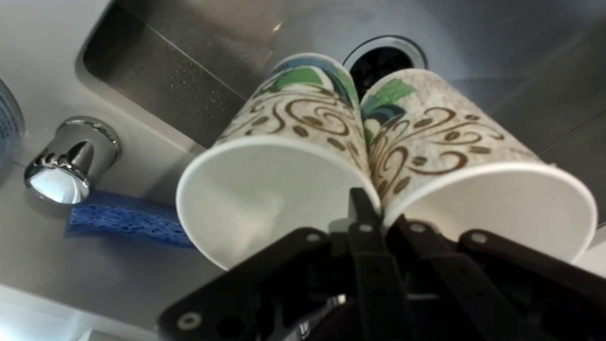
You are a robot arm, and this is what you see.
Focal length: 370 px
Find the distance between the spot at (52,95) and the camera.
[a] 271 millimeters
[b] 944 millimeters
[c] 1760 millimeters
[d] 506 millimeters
a
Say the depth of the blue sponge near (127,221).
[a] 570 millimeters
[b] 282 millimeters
b
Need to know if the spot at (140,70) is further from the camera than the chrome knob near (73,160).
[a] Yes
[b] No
a
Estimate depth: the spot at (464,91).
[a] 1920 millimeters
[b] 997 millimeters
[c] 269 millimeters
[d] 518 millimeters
d
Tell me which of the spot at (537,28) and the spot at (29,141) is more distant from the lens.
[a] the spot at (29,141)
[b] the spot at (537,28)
b
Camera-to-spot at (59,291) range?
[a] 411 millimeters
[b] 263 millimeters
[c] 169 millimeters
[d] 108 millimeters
b
